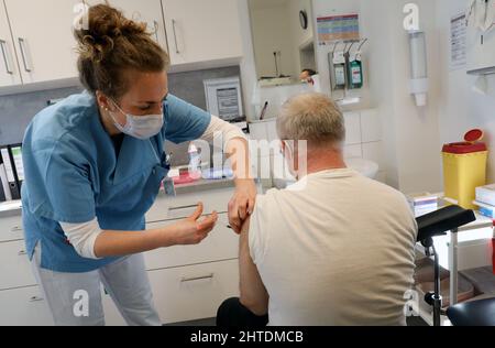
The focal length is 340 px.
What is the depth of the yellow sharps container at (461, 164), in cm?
159.3
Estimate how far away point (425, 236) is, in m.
0.898
